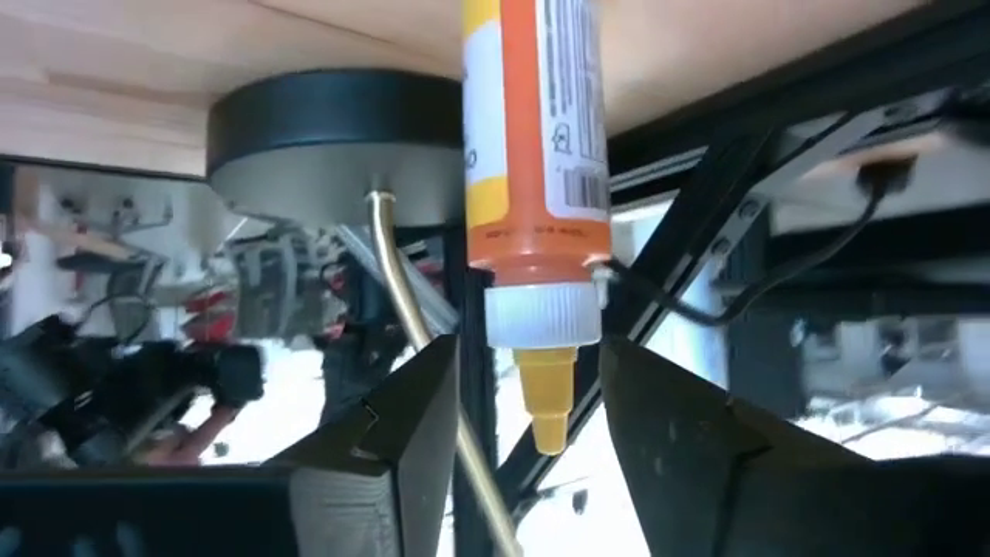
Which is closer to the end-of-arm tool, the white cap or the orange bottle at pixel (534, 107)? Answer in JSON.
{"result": "white cap"}
